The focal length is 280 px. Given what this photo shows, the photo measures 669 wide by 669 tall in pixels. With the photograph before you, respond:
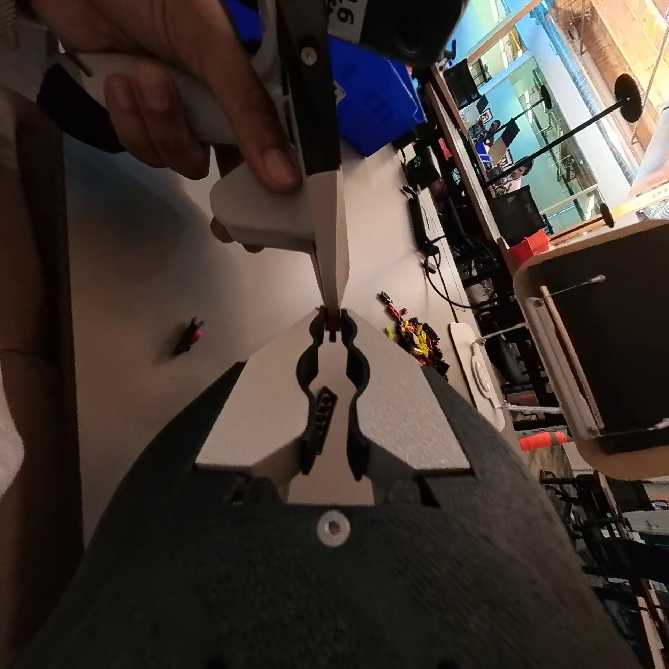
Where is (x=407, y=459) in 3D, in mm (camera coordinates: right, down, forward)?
(17, 29, 65)

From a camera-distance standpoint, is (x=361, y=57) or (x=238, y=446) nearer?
(x=238, y=446)

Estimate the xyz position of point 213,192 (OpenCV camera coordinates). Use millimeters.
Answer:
(-53, -62, 122)

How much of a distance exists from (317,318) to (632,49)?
734.5cm

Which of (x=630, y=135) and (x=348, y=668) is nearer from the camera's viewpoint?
(x=348, y=668)

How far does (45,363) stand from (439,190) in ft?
14.13

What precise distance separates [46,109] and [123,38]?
4.5 centimetres

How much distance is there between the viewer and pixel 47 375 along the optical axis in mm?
113

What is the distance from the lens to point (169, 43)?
107 mm

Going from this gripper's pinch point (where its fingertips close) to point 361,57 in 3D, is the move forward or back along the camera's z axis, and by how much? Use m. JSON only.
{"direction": "forward", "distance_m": 0.171}

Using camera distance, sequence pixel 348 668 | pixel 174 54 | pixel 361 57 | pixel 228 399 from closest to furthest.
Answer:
pixel 348 668 → pixel 228 399 → pixel 174 54 → pixel 361 57

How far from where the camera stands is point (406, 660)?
0.04 metres

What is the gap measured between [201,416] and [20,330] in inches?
3.93

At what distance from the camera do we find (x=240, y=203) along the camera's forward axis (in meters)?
0.12

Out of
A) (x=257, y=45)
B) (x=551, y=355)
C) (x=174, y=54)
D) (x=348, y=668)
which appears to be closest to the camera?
(x=348, y=668)

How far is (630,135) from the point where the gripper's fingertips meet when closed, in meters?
7.12

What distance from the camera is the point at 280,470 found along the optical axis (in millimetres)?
68

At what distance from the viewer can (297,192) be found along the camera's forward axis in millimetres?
125

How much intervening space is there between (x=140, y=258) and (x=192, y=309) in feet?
0.12

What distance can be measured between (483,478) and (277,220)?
0.394 ft

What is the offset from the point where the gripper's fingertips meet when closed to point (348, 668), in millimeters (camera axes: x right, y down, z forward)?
(2, 58, -116)

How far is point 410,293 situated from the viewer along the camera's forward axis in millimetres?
440

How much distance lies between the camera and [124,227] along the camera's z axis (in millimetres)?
150

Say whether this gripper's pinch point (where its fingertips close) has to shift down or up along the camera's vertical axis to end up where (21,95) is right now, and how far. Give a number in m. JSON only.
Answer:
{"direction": "up", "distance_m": 0.115}

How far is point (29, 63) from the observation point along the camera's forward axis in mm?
150

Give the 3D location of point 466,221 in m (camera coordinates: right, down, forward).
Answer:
(0.849, -0.730, 1.807)

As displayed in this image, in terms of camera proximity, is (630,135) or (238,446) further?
(630,135)
